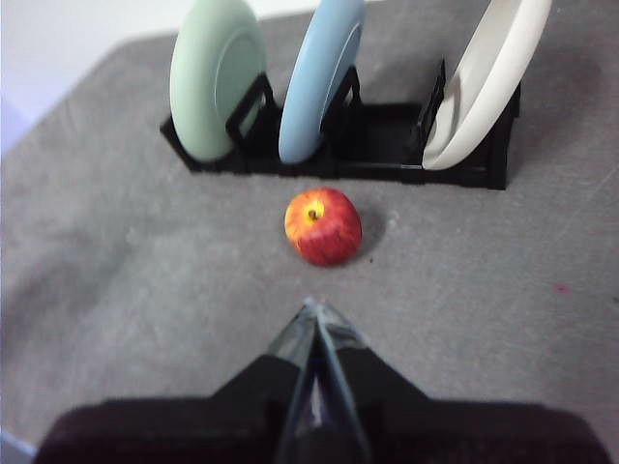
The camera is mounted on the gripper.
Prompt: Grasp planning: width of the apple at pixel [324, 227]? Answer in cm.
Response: about 6.7 cm

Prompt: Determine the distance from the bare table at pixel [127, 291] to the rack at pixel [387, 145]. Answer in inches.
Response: about 13.4 in

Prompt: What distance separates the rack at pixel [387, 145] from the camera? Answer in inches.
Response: about 19.8 in

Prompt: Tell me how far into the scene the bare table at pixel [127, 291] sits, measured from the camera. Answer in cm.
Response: about 49.4 cm

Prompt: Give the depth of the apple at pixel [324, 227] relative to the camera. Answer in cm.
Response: about 38.6 cm

